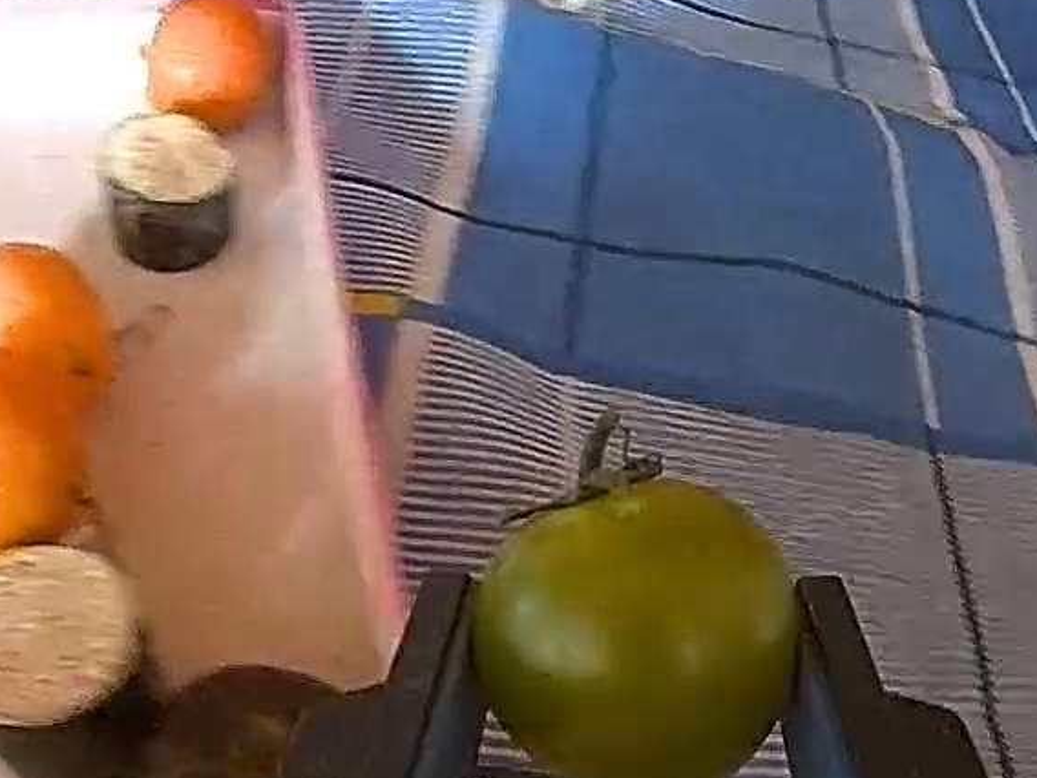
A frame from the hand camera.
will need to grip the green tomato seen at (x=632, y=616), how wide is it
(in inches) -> Maybe 1.2 inches.
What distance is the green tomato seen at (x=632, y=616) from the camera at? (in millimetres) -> 99 millimetres, roughly.
